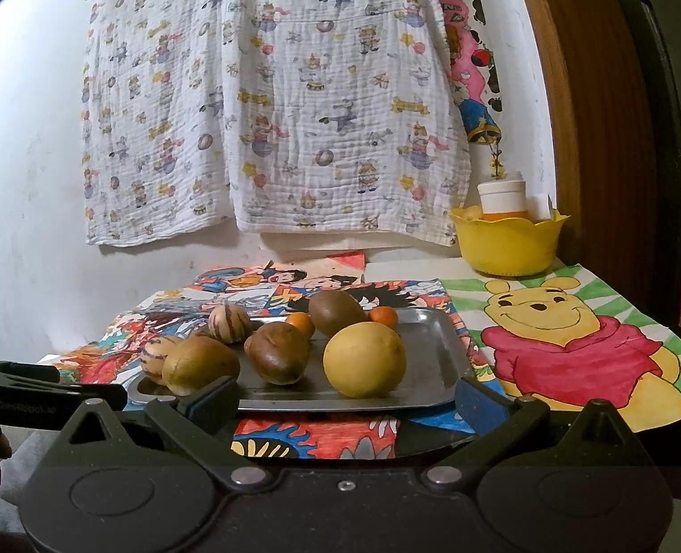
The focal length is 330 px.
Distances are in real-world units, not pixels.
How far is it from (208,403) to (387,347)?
143 millimetres

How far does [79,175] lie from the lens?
29.04 inches

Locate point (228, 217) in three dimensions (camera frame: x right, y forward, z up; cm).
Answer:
(-24.5, 70.1, 13.1)

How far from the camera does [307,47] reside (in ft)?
1.860

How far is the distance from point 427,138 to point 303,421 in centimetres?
53.8

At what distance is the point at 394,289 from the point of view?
502 mm

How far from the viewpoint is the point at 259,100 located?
59.3cm

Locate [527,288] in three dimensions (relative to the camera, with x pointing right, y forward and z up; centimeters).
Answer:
(27.8, 44.4, -1.4)

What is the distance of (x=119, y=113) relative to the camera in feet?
2.152

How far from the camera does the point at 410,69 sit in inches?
21.31

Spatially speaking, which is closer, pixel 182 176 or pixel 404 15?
pixel 404 15

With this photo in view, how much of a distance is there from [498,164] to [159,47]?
32.69 inches

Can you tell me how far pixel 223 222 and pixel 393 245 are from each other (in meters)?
0.377

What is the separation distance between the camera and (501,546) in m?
0.033

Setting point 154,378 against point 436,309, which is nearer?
point 154,378

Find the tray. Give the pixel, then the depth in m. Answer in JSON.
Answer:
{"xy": [437, 362], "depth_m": 0.280}

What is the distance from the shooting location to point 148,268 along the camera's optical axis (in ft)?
2.559

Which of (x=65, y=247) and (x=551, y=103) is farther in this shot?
(x=65, y=247)
